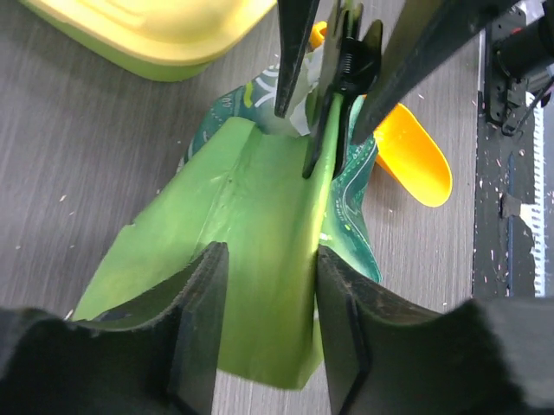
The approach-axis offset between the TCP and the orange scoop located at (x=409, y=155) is 0.194 m.
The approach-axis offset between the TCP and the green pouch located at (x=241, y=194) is 0.035 m.
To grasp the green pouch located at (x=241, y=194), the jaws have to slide left.
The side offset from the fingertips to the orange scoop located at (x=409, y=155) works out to 0.146 m right.
